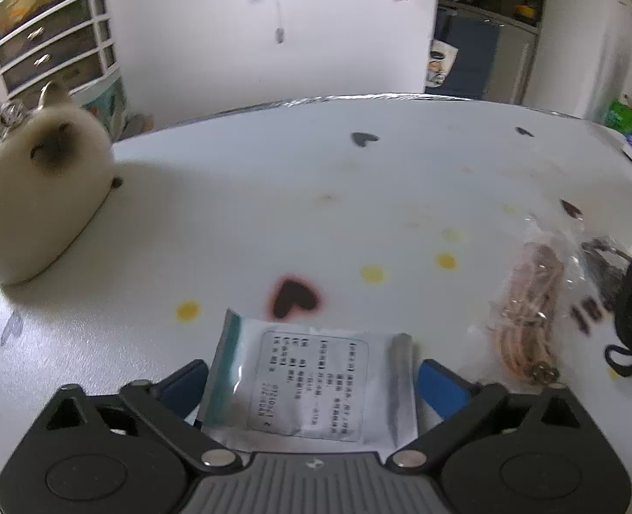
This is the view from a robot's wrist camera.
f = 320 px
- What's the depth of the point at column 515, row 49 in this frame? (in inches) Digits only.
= 61.8
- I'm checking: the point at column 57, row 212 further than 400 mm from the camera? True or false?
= false
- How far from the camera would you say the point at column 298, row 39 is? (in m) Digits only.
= 0.943
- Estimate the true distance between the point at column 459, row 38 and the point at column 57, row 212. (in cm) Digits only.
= 152.3
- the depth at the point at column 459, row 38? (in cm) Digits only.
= 107.4
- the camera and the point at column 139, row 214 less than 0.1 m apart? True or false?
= false
